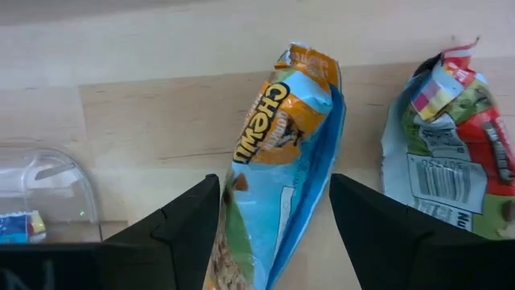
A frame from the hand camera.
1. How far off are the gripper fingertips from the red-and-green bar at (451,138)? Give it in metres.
0.062
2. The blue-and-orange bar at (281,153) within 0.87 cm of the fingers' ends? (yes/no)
No.
